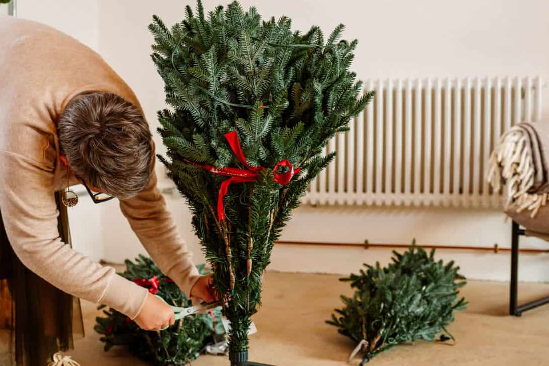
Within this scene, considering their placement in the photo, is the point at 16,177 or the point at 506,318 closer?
the point at 16,177

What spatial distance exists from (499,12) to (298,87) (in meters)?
2.17

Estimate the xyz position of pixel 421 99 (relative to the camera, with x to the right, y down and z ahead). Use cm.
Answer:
(76, -43, 311)

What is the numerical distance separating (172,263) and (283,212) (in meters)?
0.31

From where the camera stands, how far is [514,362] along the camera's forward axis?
6.59 ft

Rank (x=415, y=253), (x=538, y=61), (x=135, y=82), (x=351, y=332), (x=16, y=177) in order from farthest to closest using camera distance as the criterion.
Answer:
(x=135, y=82) → (x=538, y=61) → (x=415, y=253) → (x=351, y=332) → (x=16, y=177)

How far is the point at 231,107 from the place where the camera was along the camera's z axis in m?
1.35

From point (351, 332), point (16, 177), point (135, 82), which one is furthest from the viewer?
point (135, 82)

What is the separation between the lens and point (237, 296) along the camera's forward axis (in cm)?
144

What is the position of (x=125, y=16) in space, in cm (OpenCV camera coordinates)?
(-88, -99, 359)

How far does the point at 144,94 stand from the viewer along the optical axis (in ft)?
11.8

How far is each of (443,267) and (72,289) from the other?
1.56 metres

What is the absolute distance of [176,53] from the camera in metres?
1.37

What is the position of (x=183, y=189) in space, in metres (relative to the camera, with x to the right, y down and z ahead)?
(-0.22, 0.02, 1.47)

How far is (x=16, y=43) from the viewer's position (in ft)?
4.18

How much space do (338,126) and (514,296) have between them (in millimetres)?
1505

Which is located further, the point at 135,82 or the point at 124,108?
the point at 135,82

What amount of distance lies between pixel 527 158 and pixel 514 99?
0.64 m

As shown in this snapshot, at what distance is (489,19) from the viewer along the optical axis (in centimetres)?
311

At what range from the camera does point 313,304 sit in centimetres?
274

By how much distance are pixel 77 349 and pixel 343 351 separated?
3.09ft

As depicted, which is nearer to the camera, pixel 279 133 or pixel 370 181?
pixel 279 133

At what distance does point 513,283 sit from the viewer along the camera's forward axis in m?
2.50
